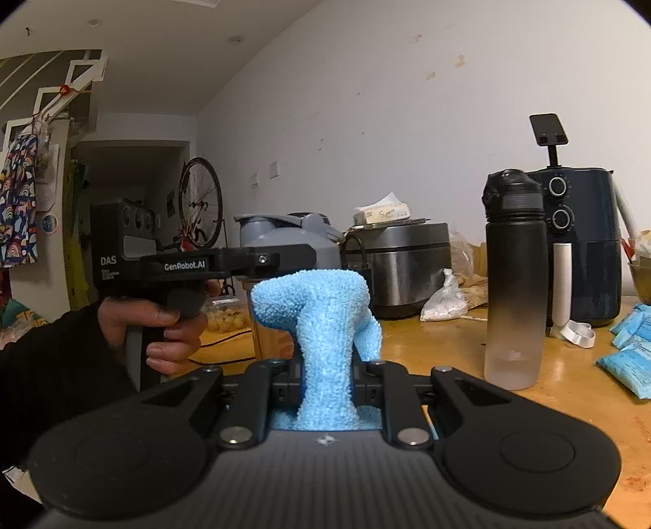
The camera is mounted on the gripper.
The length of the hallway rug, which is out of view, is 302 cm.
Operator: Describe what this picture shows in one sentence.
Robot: A black gripper holds a light blue cloth above a wooden counter with kitchen appliances and a bottle, while a hand on the left grips another device and a bicycle wheel shows in the background.
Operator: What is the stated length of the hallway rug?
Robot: 302 cm
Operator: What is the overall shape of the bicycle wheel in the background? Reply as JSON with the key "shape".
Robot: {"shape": "round"}
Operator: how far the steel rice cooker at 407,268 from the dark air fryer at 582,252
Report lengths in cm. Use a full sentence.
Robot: Measured in 3D, the distance from the steel rice cooker at 407,268 to the dark air fryer at 582,252 is 36.7cm.
